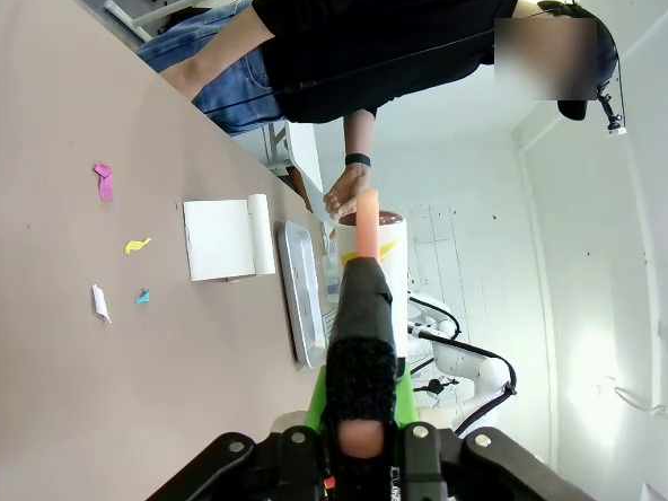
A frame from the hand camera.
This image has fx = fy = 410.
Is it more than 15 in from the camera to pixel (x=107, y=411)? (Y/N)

N

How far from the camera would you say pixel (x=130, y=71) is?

0.393 m

